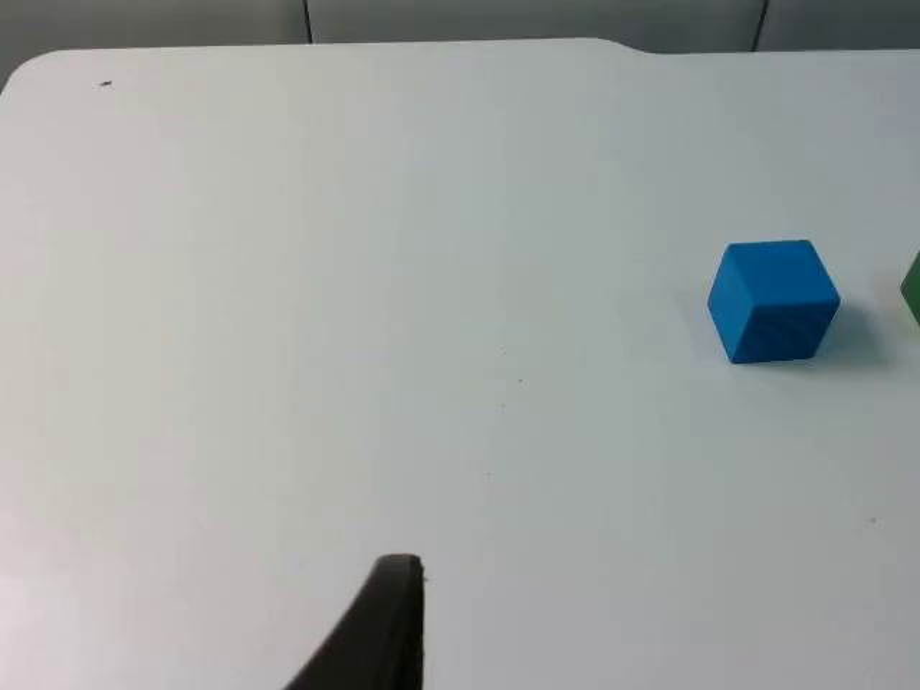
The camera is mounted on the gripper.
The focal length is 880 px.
the blue cube near (772, 298) width, estimated:
7.8 cm
